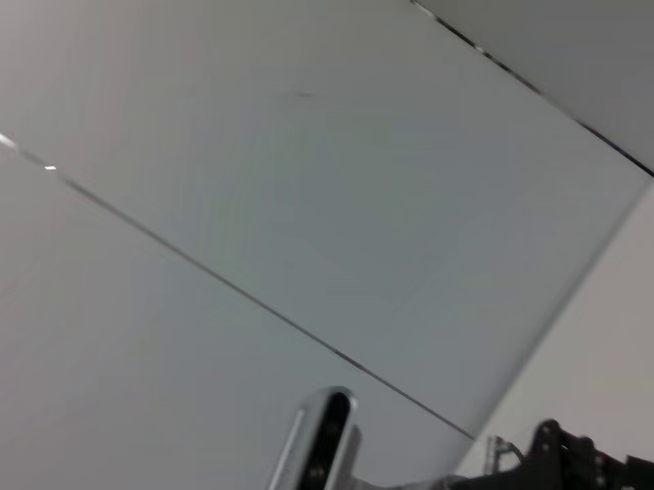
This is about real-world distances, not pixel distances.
Length of the straight line joining point (x=212, y=125) and point (x=222, y=353)? A rough figure will do.

11 inches.

Point (x=212, y=125) is how far from the camera? A rough figure will do.

29 inches.

Need depth of point (x=364, y=361) from the camera. A rough figure will do.

30 inches.

